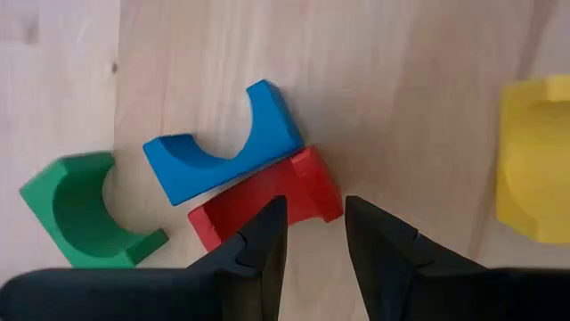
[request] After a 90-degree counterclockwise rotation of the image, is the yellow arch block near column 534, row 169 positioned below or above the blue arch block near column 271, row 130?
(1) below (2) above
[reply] (2)
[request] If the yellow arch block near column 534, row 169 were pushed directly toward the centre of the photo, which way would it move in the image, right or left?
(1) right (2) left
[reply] (2)
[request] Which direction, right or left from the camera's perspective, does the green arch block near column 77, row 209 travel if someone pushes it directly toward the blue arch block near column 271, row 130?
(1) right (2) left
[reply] (1)
